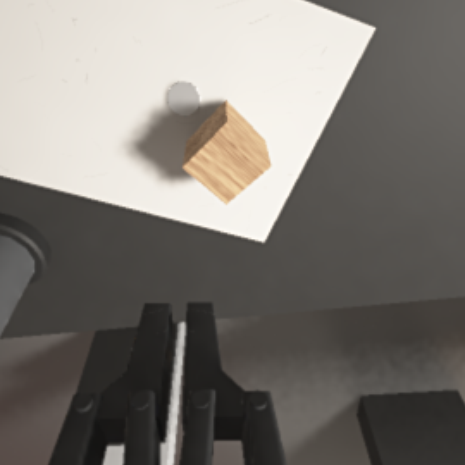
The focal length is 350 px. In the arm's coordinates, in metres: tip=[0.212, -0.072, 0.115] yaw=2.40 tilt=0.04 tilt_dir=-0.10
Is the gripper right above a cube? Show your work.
Cube: at (226, 154)
Where the gripper would land: (201, 107)
Error right in the picture ≈ 0.020 m
Error up in the picture ≈ -0.017 m
Picture right, in the arm's axes = (cos(yaw), sin(yaw)) = (cos(2.40), sin(2.40)) = (-0.737, 0.675)
Picture up, in the arm's axes = (-sin(yaw), cos(yaw)) = (-0.675, -0.737)
Move = error right × picture right + error up × picture up = 0.020 × (-0.737, 0.675) + (-0.017) × (-0.675, -0.737) = (-0.003, 0.026) m
New position = tip + move = (0.212, -0.072) + (-0.003, 0.026) = (0.209, -0.046) m
Length of the move = √((-0.003)² + 0.026²) = 0.026 m
Lined up (within 0.02 m)? 0.026 ≥ 0.02, so no
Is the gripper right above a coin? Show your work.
Coin: at (183, 99)
Where the gripper would land: (201, 107)
Error right in the picture ≈ -0.015 m
Error up in the picture ≈ 0.007 m
Picture right, in the arm's axes = (cos(yaw), sin(yaw)) = (cos(2.40), sin(2.40)) = (-0.737, 0.675)
Picture up, in the arm's axes = (-sin(yaw), cos(yaw)) = (-0.675, -0.737)
Move = error right × picture right + error up × picture up = -0.015 × (-0.737, 0.675) + 0.007 × (-0.675, -0.737) = (0.006, -0.015) m
New position = tip + move = (0.212, -0.072) + (0.006, -0.015) = (0.218, -0.087) m
Length of the move = √(0.006² + (-0.015)²) = 0.016 m
Lined up (within 0.02 m)? 0.016 < 0.02, so yes
